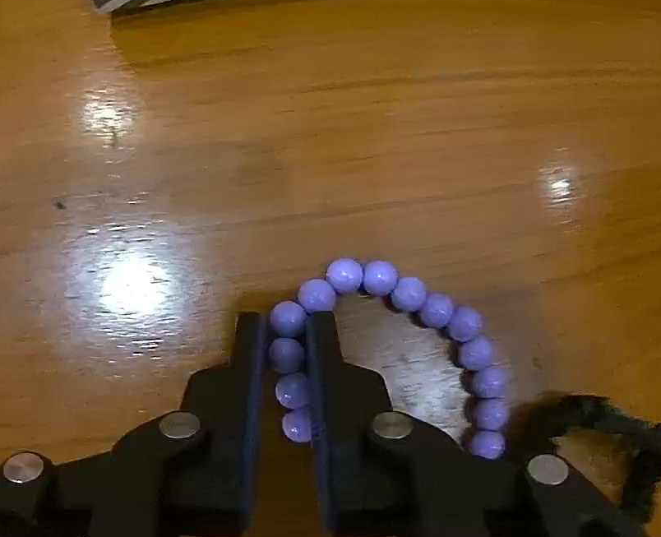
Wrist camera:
<question>So how far away from us is the point at column 327, row 464 in this picture?
1) 2.0cm
2) 8.1cm
3) 5.1cm
4) 3.1cm</question>
<answer>2</answer>
<question>Where along the depth axis is the point at column 287, row 372, counting from the camera?
1) 12.9cm
2) 6.1cm</question>
<answer>1</answer>
<question>Say how far the point at column 327, row 464 is from the point at column 457, row 432.
1) 6.8cm
2) 13.5cm</question>
<answer>1</answer>
<question>What's the depth of the point at column 150, row 70 in this frame?
1) 22.6cm
2) 8.3cm
3) 13.7cm</question>
<answer>3</answer>
<question>Tell me the distance from the viewpoint to the point at column 112, row 374.
1) 12.6cm
2) 8.6cm
3) 5.8cm
4) 4.0cm</question>
<answer>1</answer>
